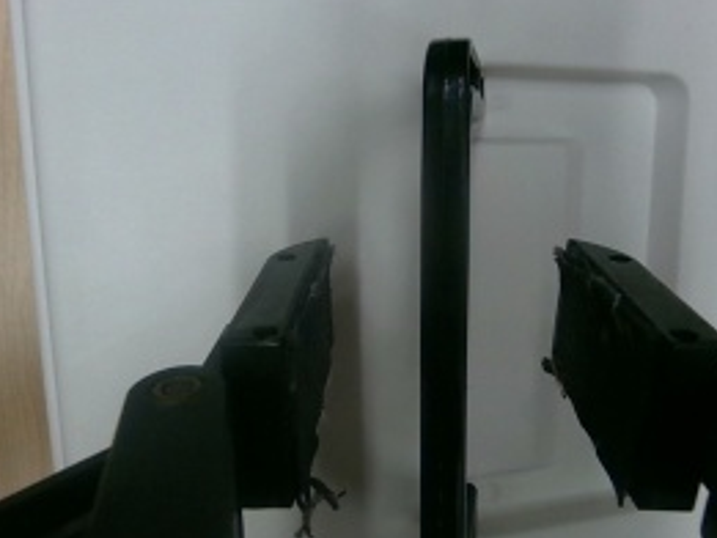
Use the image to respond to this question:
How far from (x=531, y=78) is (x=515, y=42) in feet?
0.040

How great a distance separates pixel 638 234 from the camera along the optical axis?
0.203 meters

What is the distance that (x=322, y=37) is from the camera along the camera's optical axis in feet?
0.572

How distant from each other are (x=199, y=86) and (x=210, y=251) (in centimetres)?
4.8

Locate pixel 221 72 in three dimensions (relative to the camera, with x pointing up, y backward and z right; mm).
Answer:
(56, -173, -39)

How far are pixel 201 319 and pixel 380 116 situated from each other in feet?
0.271

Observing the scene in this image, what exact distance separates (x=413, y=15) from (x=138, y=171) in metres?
0.093

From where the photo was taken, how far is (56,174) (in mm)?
173

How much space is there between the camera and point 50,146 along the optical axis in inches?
6.73

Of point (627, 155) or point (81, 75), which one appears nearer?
point (81, 75)

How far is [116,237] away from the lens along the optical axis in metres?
0.178

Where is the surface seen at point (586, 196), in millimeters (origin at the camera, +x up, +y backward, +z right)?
(25, -198, 77)

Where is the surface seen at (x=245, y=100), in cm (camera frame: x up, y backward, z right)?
(4.9, -17.5, -3.3)

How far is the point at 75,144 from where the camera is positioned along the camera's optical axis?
17.1cm

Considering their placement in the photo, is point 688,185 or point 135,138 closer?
point 135,138

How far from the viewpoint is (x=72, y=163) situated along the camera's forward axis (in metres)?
0.173

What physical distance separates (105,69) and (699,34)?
186 millimetres

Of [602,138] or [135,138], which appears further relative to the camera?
[602,138]

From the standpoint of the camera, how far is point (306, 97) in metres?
0.177

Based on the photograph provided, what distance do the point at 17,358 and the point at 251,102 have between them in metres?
0.161

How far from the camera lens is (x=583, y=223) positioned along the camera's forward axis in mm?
199
